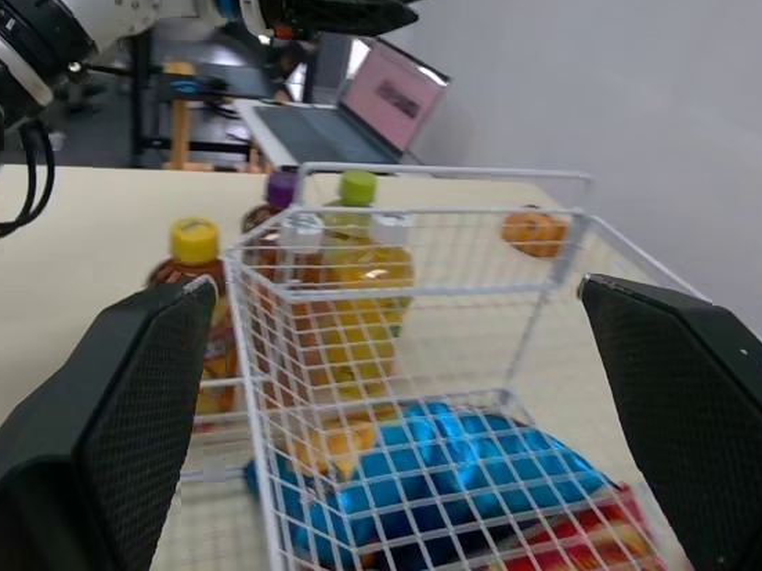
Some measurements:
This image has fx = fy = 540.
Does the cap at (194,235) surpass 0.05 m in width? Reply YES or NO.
NO
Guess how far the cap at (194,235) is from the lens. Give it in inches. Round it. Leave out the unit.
13
